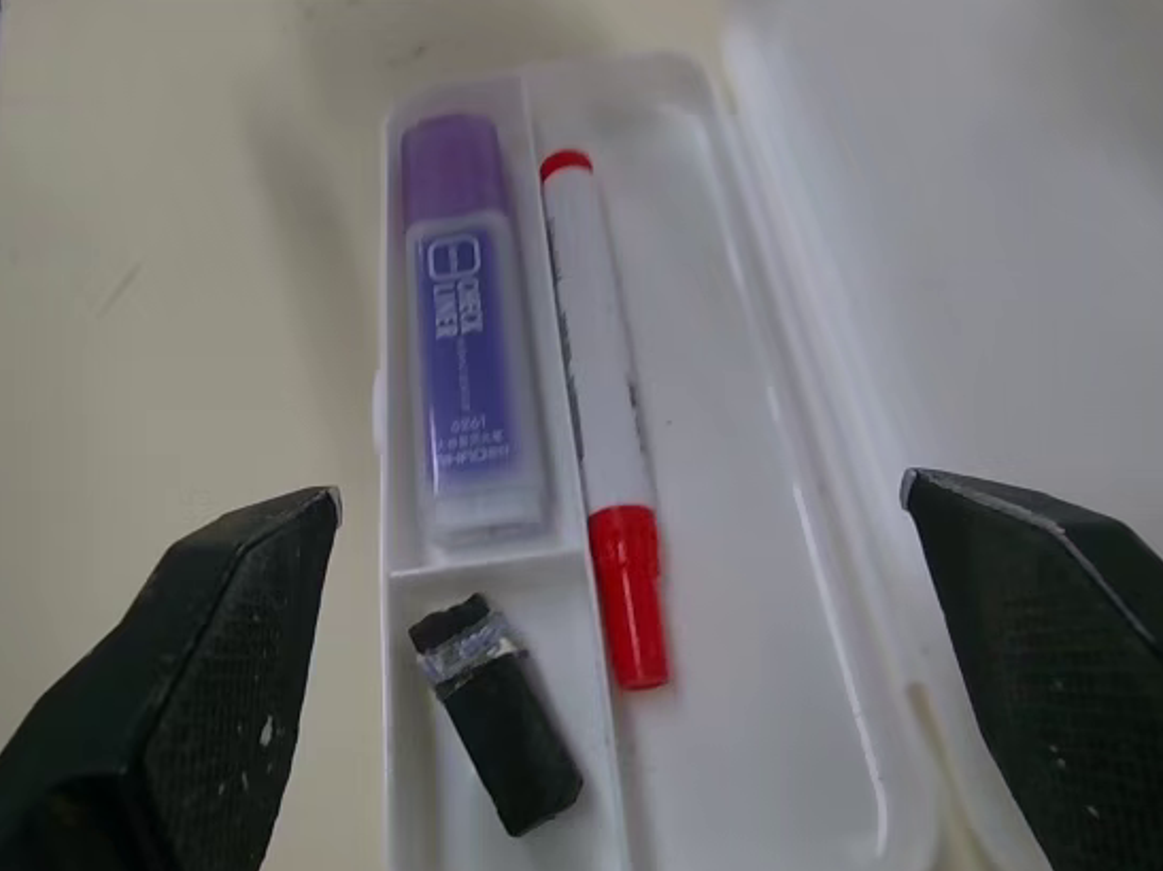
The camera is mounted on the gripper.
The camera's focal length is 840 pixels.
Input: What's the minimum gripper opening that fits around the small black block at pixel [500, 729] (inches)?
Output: 0.7 in
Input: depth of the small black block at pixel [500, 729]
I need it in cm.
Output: 14.6 cm
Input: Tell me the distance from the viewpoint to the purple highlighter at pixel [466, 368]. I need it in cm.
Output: 17.8 cm
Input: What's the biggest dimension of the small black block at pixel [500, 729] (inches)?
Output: 1.7 in
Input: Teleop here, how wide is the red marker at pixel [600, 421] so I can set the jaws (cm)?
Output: 1.3 cm
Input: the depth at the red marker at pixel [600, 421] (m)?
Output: 0.184 m
